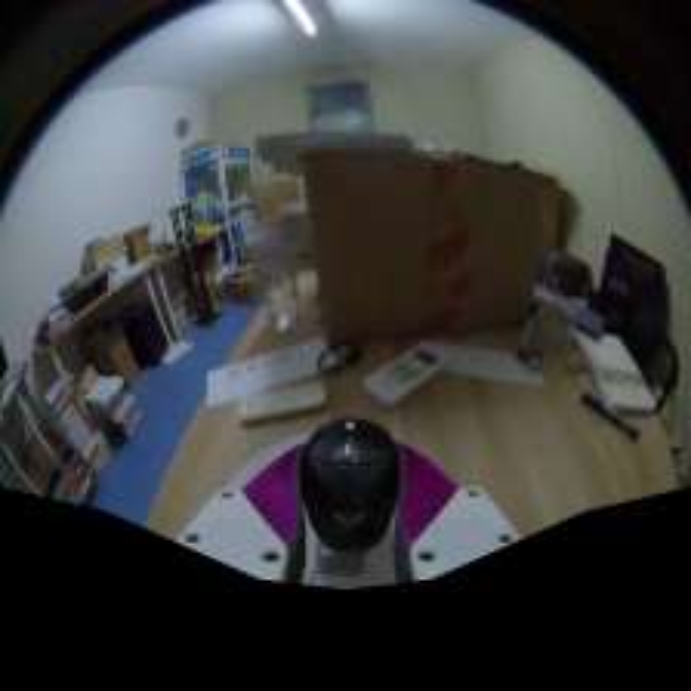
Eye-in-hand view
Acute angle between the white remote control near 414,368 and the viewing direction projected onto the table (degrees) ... 53
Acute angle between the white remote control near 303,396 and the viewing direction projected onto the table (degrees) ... 79
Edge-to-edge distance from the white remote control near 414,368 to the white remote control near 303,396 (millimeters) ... 54
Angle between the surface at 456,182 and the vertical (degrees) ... 2
